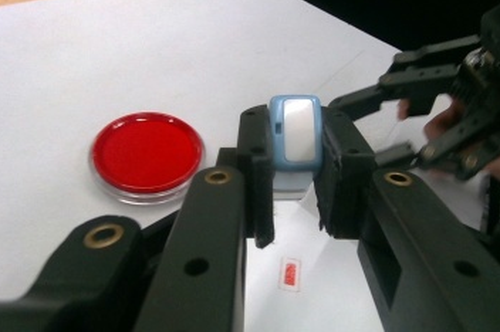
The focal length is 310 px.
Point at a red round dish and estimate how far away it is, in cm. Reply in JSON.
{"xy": [147, 153], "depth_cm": 22.1}
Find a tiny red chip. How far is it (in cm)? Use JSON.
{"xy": [290, 273], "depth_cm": 20.2}
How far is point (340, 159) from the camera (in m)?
0.084
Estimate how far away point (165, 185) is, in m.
0.207
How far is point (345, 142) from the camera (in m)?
0.088
